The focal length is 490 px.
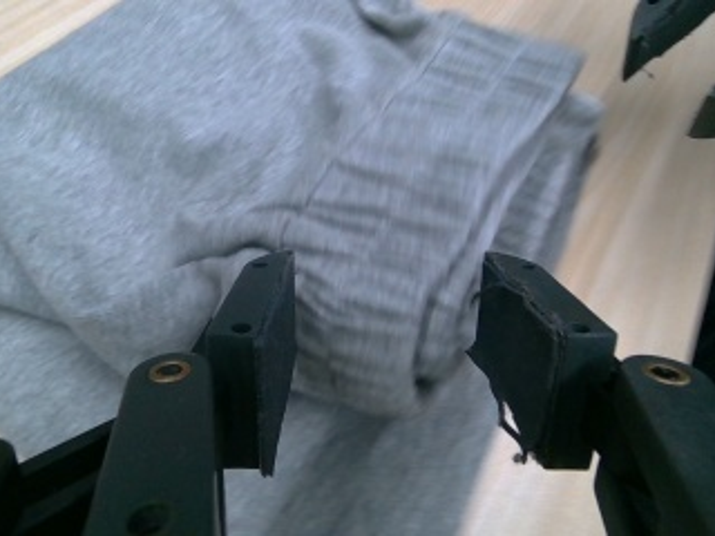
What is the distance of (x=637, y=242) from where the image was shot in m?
0.203

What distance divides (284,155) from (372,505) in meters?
0.113

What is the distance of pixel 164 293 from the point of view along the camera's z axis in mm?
118

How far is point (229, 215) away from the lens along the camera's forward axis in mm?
145

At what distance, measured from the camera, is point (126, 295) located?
0.114m

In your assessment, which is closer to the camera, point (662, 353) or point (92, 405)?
point (92, 405)

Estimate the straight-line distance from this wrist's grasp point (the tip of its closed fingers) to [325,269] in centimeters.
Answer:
2.4

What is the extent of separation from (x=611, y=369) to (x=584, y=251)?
136 mm

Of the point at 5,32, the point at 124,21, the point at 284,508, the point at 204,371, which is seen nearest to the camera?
the point at 204,371

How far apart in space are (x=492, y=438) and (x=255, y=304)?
0.103 metres

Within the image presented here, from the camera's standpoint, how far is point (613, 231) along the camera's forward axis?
20.3cm

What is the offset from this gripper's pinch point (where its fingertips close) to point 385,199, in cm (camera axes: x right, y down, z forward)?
(0.1, -2.9, 3.9)

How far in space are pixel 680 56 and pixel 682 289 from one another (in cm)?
15.5

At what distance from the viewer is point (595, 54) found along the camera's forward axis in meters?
0.258

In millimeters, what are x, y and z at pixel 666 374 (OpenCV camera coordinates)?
(44, 15, 70)

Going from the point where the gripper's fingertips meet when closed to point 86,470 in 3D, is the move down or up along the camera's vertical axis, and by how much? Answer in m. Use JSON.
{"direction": "down", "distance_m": 0.020}

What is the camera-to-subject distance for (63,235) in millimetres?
122

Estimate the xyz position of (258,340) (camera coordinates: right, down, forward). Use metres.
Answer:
(-0.015, 0.011, 0.073)

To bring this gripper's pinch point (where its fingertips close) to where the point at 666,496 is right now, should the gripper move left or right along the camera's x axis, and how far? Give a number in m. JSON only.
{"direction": "right", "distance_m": 0.025}

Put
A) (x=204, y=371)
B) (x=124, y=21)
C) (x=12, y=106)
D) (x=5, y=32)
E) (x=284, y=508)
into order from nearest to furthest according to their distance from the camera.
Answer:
(x=204, y=371)
(x=284, y=508)
(x=12, y=106)
(x=124, y=21)
(x=5, y=32)

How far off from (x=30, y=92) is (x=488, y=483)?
0.187 m

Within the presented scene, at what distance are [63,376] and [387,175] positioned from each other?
0.114m

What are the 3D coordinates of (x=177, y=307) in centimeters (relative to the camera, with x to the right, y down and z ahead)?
(-4.4, 0.9, 11.6)

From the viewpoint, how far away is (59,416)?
0.130 metres

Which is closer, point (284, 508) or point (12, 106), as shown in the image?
point (284, 508)

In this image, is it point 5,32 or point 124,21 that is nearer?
point 124,21

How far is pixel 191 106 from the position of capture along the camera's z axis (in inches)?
6.49
